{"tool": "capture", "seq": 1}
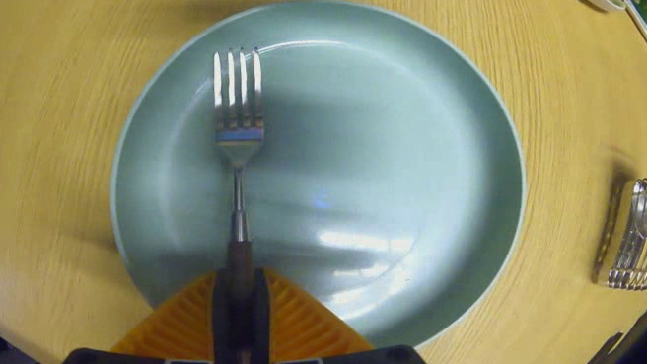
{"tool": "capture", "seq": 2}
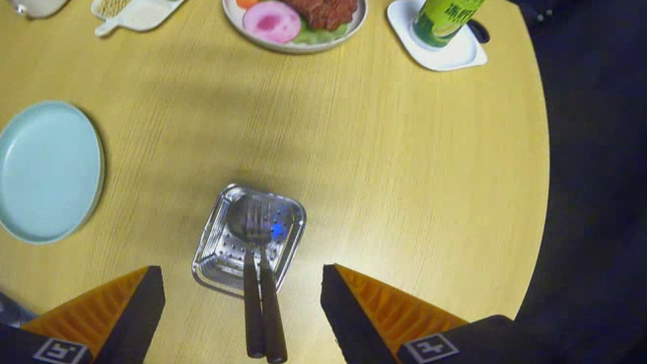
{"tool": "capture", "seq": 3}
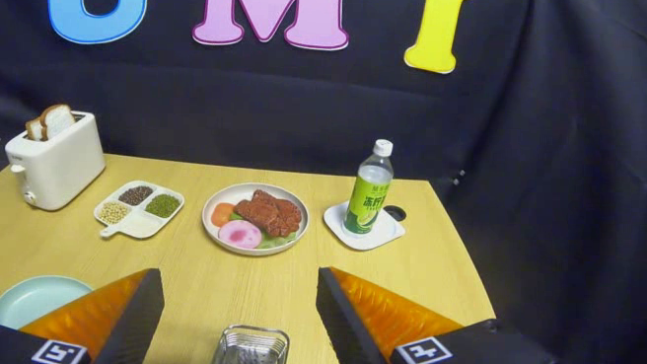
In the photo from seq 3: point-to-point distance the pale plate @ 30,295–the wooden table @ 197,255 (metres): 0.31
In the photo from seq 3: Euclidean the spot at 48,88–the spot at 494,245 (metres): 1.40
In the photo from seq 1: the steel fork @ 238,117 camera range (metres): 0.16
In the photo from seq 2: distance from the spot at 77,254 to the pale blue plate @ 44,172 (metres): 0.13
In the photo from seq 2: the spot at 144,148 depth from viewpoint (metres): 0.34
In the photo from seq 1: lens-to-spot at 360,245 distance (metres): 0.16
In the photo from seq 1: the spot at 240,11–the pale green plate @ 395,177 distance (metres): 0.15
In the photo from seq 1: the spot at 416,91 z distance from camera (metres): 0.17
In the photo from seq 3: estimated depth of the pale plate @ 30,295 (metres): 0.32
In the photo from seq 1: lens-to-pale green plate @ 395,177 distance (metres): 0.17
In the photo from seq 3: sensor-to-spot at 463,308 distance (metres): 0.47
